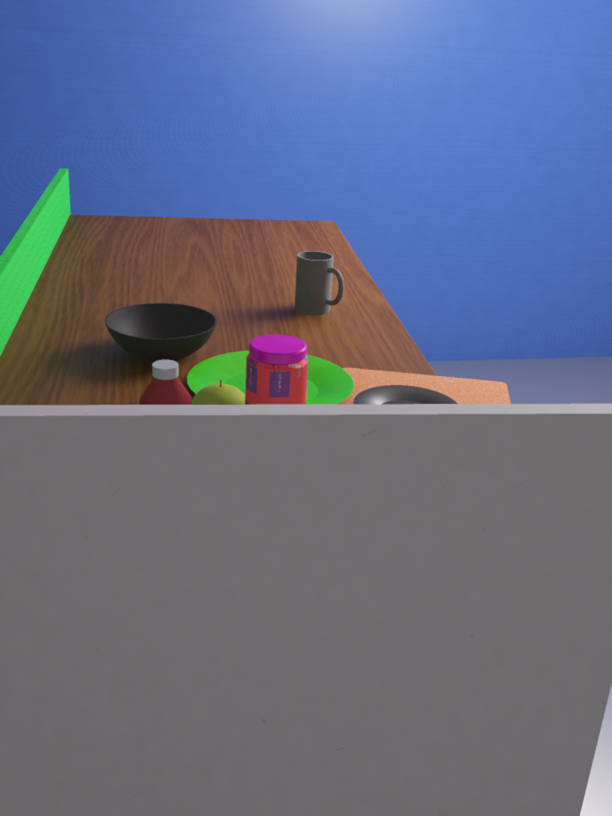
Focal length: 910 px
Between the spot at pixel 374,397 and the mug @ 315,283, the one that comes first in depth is the spot at pixel 374,397.
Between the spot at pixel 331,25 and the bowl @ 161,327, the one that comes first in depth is the bowl @ 161,327.
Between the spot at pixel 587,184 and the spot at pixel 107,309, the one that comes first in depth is the spot at pixel 107,309.
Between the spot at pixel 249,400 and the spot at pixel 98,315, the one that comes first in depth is the spot at pixel 249,400.
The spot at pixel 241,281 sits 1.88 m from the camera.
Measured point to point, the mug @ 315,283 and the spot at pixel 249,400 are 0.60 m apart.
